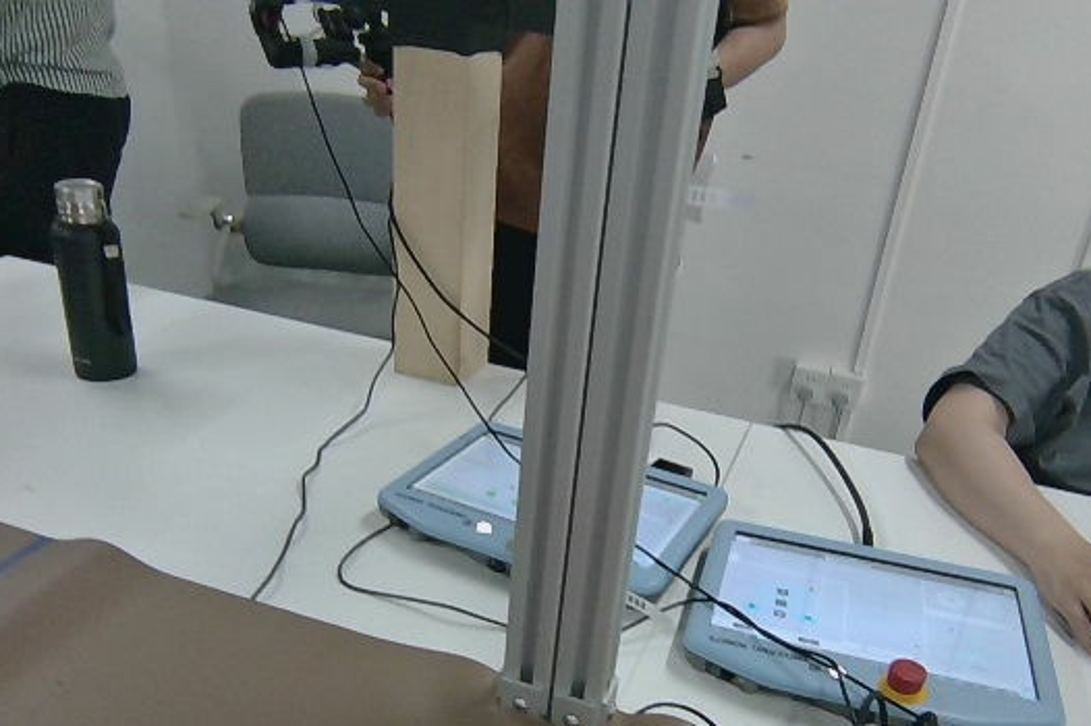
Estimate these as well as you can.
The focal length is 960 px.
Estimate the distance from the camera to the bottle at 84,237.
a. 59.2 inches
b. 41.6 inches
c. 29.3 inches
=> b. 41.6 inches
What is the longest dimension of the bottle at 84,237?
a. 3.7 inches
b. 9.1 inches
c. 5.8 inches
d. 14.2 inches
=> b. 9.1 inches
